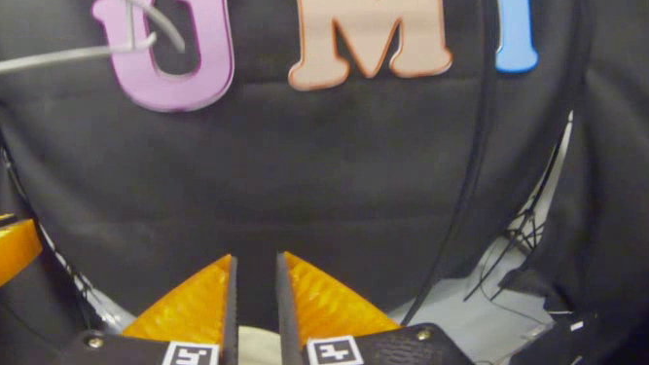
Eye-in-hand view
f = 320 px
range to the spot at pixel (420,84)	62.3 cm
distance camera to the spot at pixel (305,194)	72.0 cm
depth of the spot at pixel (359,163)	70.0 cm
